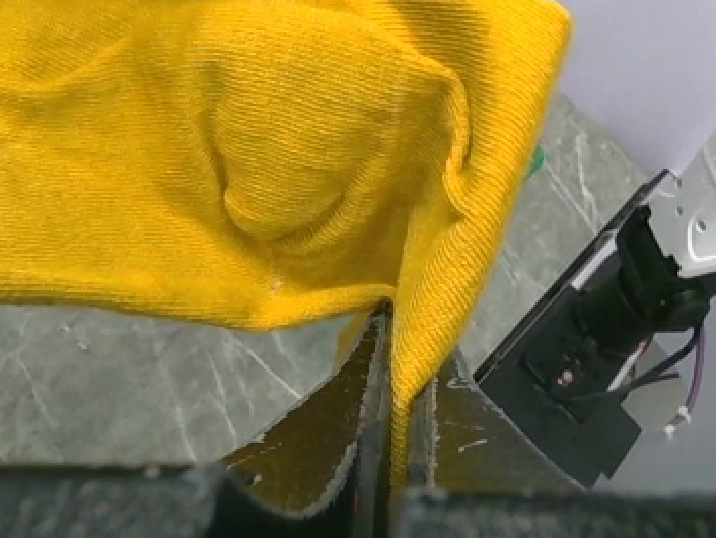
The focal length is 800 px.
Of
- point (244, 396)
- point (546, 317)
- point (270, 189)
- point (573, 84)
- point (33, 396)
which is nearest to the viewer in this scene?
point (270, 189)

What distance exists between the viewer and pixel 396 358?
0.380 ft

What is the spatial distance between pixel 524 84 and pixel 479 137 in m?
0.01

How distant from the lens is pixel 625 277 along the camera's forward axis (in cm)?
60.1

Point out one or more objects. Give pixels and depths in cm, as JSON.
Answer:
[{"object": "sock", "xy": [167, 132], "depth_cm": 14.3}]

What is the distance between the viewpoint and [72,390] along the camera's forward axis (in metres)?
0.47

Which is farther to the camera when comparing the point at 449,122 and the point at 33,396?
the point at 33,396

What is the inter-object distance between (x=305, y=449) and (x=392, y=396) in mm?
20

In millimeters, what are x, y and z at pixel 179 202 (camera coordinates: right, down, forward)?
(-32, -12, 146)

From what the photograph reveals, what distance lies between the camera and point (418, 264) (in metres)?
0.12

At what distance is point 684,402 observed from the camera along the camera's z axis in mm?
670

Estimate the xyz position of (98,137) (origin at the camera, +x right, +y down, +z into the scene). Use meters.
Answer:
(-0.045, -0.023, 0.144)

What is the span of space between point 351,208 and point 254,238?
0.02 metres

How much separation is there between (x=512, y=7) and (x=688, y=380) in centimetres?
64.8

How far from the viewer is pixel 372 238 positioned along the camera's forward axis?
0.14m

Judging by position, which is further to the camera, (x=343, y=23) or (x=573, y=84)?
(x=573, y=84)

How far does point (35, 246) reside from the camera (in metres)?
0.14

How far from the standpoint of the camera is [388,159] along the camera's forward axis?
0.13 metres
